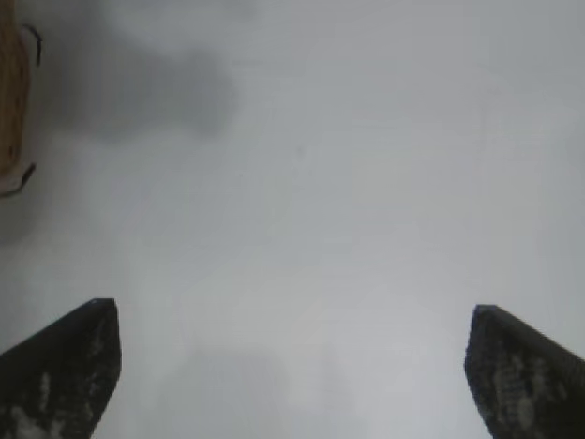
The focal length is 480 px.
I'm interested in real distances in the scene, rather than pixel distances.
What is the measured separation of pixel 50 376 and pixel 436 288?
337mm

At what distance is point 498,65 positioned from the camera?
1.282 feet

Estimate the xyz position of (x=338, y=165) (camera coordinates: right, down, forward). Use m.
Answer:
(0.037, -0.044, 0.386)

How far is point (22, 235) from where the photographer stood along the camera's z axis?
1.247 feet

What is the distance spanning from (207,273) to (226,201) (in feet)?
0.194

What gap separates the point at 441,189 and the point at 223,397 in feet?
0.780

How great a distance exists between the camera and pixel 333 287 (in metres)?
0.384

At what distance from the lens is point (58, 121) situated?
38.4cm

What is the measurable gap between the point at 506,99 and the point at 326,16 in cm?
16.1

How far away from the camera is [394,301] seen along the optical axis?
1.262 ft

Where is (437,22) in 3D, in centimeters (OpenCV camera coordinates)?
(11.8, -16.0, 39.1)

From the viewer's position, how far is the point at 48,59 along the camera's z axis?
0.386 meters

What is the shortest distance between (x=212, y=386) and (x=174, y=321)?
0.058 m

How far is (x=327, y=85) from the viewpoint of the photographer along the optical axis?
0.388 meters

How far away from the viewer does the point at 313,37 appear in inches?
15.33

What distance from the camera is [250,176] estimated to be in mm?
385

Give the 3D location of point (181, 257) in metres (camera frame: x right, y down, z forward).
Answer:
(-0.088, 0.030, 0.383)

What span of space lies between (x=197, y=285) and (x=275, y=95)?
16.5cm
